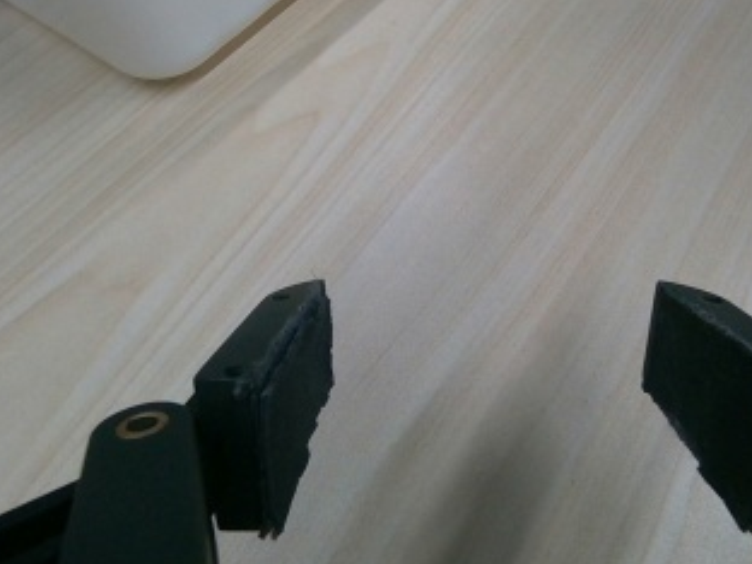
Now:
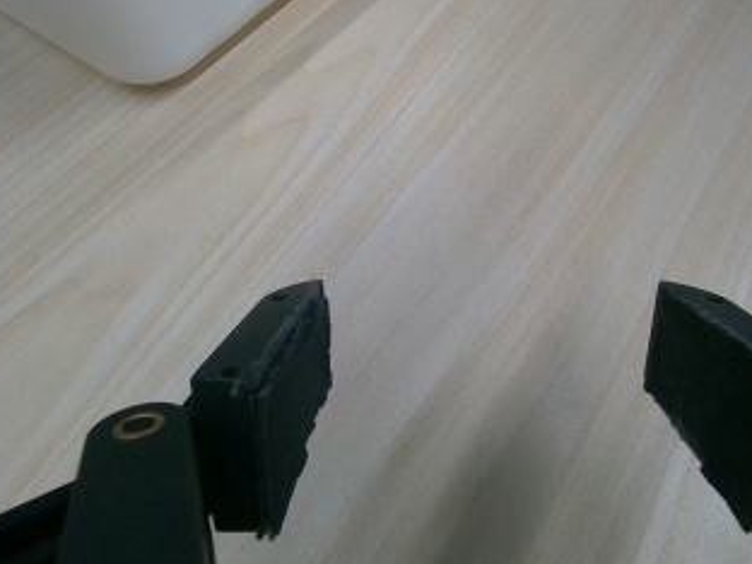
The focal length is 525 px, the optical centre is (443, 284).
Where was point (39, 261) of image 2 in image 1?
[52, 254]
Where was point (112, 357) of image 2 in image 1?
[123, 351]
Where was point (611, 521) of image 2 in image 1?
[620, 521]
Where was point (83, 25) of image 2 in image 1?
[96, 19]
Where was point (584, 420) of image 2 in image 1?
[594, 419]
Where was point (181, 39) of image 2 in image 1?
[194, 34]
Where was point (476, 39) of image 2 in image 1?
[488, 35]
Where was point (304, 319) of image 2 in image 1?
on the gripper
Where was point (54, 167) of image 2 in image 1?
[67, 161]
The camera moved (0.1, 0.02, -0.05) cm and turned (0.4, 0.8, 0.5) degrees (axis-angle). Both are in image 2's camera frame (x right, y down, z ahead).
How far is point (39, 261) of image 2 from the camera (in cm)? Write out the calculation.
Same point in image 1: (52, 254)
Lens distortion: small
With the camera's turn undone = (52, 254) rotated by (-0.4, -0.8, -0.5) degrees = (40, 261)
Parallax in x = 40 − 39 = 1 px, too small to triangulate
Estimated depth ≈ 16.2 cm
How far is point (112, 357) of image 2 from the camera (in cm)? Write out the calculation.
Same point in image 1: (123, 351)
Lens distortion: small
With the camera's turn undone = (123, 351) rotated by (-0.4, -0.8, -0.5) degrees = (113, 358)
Parallax in x = 113 − 112 = 1 px, too small to triangulate
Estimated depth ≈ 14.7 cm
